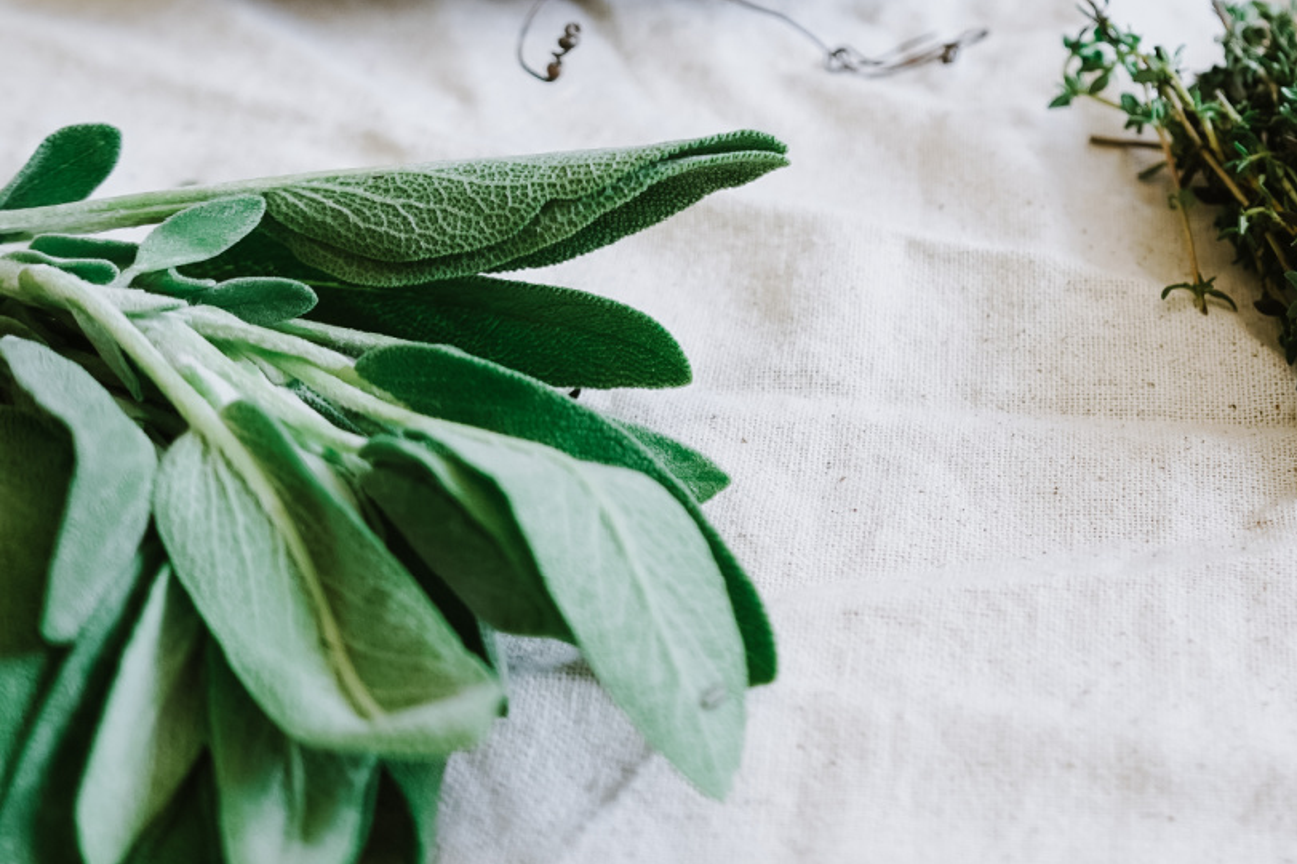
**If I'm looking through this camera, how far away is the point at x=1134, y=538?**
The range from the camera to the point at x=1134, y=538 is 0.477 m.

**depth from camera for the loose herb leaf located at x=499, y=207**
Along the camera's viewing axis, the loose herb leaf located at x=499, y=207 is 0.459 m out.

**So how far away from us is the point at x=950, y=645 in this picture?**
Looking through the camera, the point at x=950, y=645 is about 0.459 m away.

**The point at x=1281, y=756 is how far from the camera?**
The estimated depth of the point at x=1281, y=756 from the camera is 0.442 m.

